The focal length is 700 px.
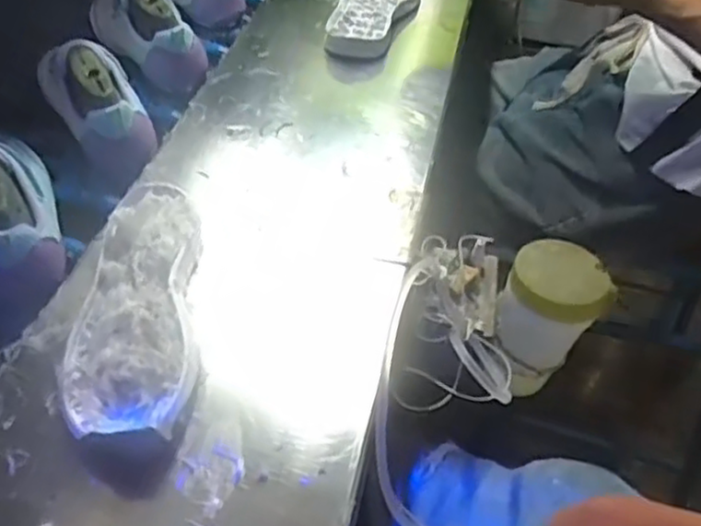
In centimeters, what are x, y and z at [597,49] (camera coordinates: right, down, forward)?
(30.3, -26.3, 84.7)

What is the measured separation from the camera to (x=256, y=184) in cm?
58.5

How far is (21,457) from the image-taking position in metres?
0.416

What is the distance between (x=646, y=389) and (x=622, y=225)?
56.3 cm

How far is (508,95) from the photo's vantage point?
3.363 feet

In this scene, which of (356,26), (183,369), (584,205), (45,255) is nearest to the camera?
(183,369)

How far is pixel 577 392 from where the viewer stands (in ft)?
4.179

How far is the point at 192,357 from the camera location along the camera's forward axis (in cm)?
44.3

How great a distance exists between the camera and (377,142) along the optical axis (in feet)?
2.021

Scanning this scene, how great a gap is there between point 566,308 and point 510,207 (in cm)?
36.6

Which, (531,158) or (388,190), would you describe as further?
(531,158)

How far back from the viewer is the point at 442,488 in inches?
21.58

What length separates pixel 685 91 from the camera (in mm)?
719

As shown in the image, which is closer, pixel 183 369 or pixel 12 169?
pixel 183 369

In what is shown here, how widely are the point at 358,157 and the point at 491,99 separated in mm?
472

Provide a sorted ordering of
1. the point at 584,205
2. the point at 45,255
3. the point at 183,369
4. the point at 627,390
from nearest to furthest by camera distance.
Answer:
the point at 183,369 < the point at 45,255 < the point at 584,205 < the point at 627,390

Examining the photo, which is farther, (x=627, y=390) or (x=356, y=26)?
(x=627, y=390)

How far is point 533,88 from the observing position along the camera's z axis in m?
0.900

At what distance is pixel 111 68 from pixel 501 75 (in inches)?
23.14

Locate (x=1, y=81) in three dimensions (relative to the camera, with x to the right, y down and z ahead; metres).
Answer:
(-0.421, -0.219, 0.828)

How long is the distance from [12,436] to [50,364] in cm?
5.0

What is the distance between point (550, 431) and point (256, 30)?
0.740 metres

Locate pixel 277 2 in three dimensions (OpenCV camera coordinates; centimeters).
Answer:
(-8.8, -31.7, 83.1)
